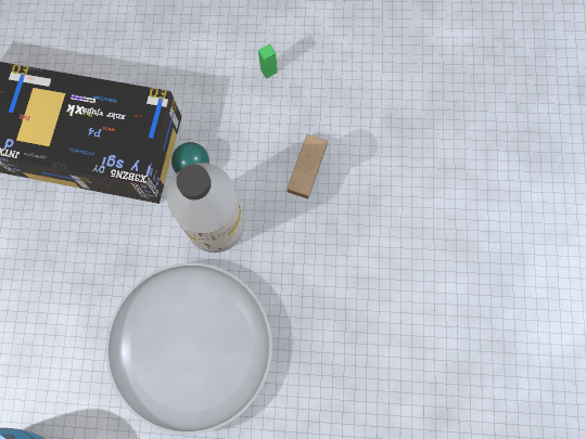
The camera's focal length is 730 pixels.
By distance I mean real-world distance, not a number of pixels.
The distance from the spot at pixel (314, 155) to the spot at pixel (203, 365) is 0.257 meters.
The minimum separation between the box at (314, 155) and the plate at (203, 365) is 0.112 meters.
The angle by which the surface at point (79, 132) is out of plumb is 90 deg.
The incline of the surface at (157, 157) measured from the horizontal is 89 deg.
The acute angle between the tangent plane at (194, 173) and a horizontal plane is 0 deg.
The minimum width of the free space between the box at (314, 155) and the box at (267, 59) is 0.088 meters.
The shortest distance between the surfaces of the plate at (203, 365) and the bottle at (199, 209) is 0.017 meters.
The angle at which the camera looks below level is 76 deg.
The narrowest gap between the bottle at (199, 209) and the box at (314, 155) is 0.055 meters.
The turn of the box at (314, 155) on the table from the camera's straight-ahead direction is 23 deg.
